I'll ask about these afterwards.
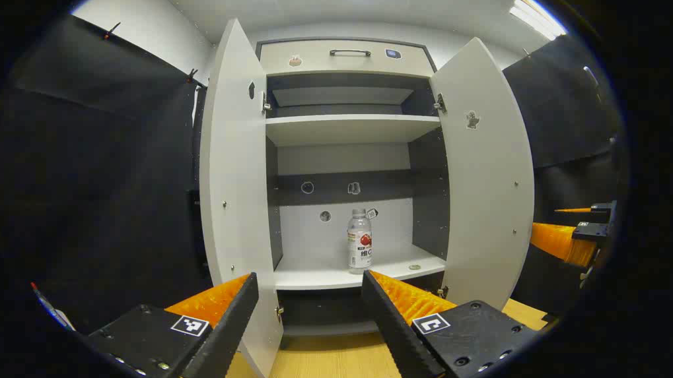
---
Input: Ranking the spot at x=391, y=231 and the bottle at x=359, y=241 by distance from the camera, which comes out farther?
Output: the spot at x=391, y=231
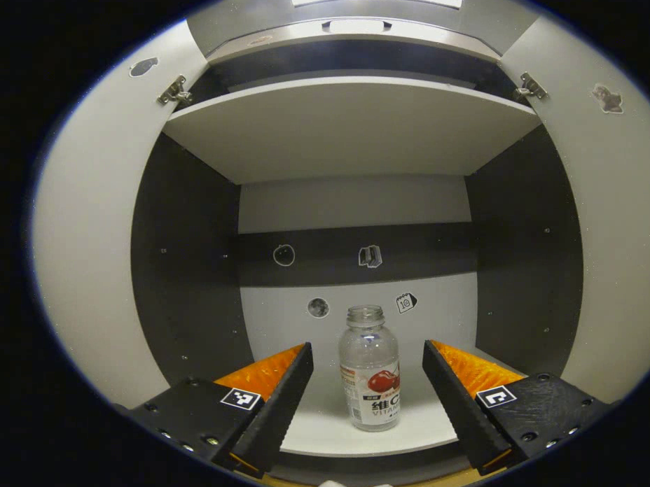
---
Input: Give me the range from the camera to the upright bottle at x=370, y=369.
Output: about 6.8 in
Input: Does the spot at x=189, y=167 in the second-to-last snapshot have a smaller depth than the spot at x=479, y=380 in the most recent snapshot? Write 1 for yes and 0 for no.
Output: 0
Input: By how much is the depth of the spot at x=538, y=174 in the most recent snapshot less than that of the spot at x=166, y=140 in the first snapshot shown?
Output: 22.1 in
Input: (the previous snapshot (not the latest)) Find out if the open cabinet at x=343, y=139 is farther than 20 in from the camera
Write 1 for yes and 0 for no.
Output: 1
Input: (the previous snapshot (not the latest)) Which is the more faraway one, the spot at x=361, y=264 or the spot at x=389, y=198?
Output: the spot at x=389, y=198
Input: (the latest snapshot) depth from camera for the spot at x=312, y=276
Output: about 15.7 in
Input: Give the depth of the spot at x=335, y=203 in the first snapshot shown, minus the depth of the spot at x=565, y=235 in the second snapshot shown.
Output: 22.6 in
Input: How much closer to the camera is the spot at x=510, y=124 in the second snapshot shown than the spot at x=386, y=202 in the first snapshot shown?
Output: 22.2 in
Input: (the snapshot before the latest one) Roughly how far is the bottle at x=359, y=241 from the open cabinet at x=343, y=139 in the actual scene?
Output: about 13.9 in
